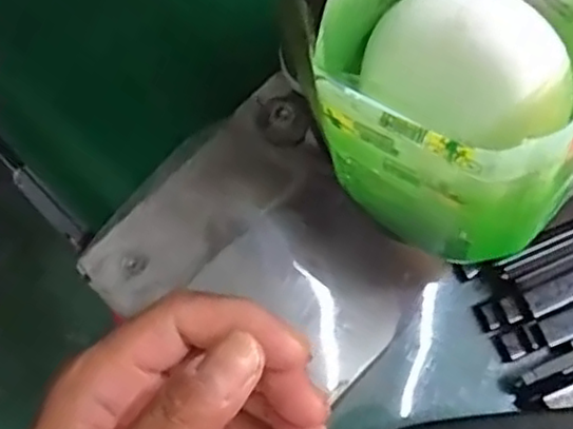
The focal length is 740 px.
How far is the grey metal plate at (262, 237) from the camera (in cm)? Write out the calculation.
Endpoints: (164, 161), (371, 365)
Actual size ≈ 11.5 cm
Size in the image = √((371 − 164)² + (365 − 161)²) = 291 px
Depth = focal length × actual size / size in the image = 740 × 11.5 / 291 = 29.2 cm
